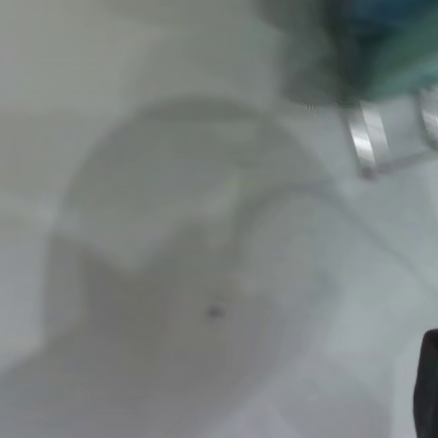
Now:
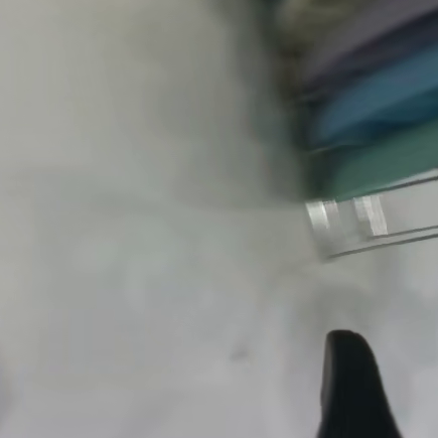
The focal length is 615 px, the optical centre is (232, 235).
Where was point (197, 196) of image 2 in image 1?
[156, 109]
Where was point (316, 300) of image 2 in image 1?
[358, 230]
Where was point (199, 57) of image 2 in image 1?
out of view
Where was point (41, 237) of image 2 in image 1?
out of view
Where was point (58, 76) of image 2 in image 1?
out of view
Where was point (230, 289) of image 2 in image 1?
[217, 229]
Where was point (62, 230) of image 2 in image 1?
out of view
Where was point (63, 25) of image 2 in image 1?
out of view
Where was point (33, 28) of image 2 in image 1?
out of view
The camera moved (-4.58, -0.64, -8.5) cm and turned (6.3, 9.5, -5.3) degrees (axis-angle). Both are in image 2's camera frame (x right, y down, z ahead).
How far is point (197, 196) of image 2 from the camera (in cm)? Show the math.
Same point in image 1: (156, 109)
Lens distortion: small
Corrected for the turn = (156, 109) rotated by (-6.3, -9.5, 5.3) degrees = (61, 164)
Parallax in x = 61 - 197 = -136 px
Pixels from centre = 61 - 232 = -171 px
Depth = (focal length × move right - pixels from centre × move ahead) / parallax = (615 × (-4.58) - (-171) × (-8.5)) / (-136) = (-2816.7 - 1453.5) / (-136) = -4270.2 / (-136) = 31.4 cm
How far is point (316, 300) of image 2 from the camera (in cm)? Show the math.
Same point in image 1: (358, 230)
Lens distortion: small
Corrected for the turn = (358, 230) rotated by (-6.3, -9.5, 5.3) degrees = (252, 304)
Parallax in x = 252 - 316 = -64 px
Pixels from centre = 252 - 232 = 20 px
Depth = (focal length × move right - pixels from centre × move ahead) / parallax = (615 × (-4.58) - 20 × (-8.5)) / (-64) = (-2816.7 - (-170)) / (-64) = -2646.7 / (-64) = 41.4 cm
